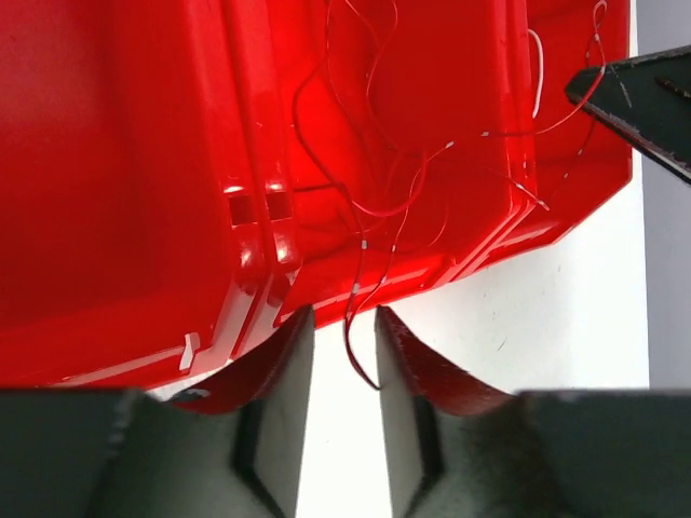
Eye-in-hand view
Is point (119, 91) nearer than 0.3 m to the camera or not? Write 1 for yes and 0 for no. 1
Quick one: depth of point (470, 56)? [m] 0.171 m
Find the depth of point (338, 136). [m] 0.213 m
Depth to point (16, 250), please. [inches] 5.5 in
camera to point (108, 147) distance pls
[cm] 15.1 cm
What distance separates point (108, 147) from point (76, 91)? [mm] 20 mm
